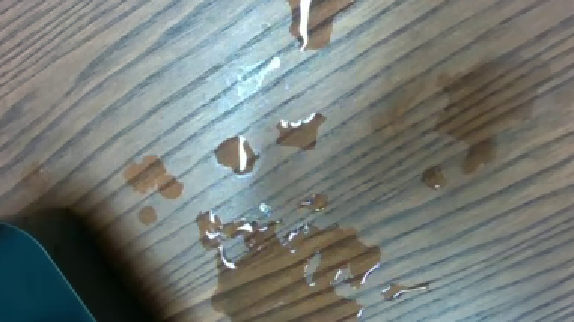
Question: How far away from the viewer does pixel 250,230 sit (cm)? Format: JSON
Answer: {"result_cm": 22.1}

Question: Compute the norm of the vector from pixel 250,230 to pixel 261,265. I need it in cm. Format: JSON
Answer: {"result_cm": 1.7}

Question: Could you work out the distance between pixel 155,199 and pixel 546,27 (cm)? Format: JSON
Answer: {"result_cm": 18.0}

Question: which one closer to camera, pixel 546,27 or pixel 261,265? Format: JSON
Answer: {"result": "pixel 546,27"}

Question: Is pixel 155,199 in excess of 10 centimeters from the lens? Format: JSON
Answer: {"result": true}

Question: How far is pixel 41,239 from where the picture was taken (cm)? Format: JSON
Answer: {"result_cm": 19.0}

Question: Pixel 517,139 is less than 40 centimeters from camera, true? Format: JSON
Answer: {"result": true}

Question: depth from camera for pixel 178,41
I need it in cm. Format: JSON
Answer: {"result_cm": 20.9}

